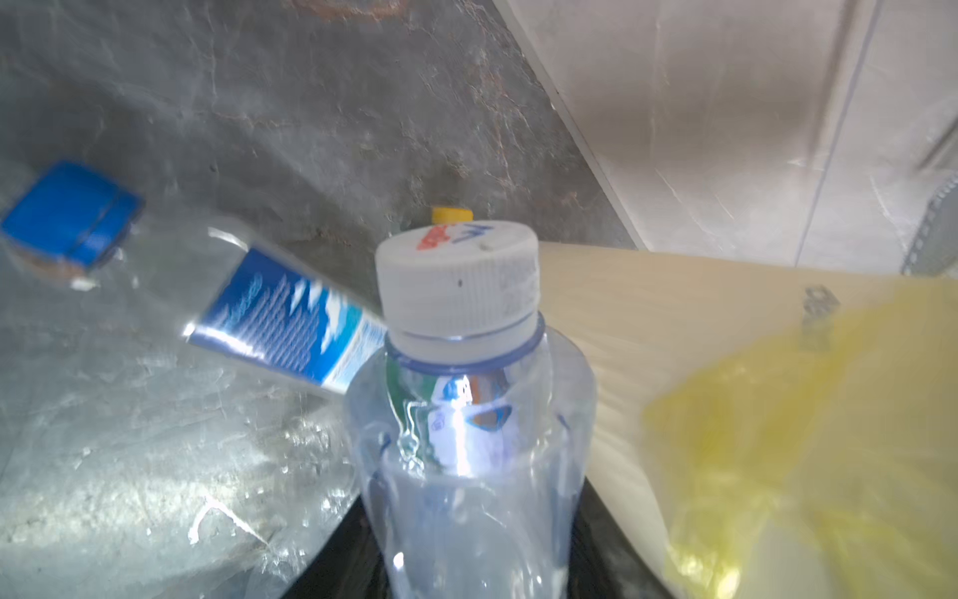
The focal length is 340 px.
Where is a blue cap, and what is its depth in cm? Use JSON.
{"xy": [81, 208], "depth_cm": 11.0}
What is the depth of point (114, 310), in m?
0.150
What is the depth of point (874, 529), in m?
0.129
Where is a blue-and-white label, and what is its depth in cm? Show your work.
Position in the image: (277, 319)
Endpoints: (220, 294), (361, 363)
Apparent span = sqrt((361 - 220)^2 + (363 - 294)^2) = 157 px
True span: about 7.3 cm
Distance from the camera = focal length * true span / apparent span = 340 * 7.3 / 157 = 15.8 cm
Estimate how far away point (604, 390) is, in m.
0.212
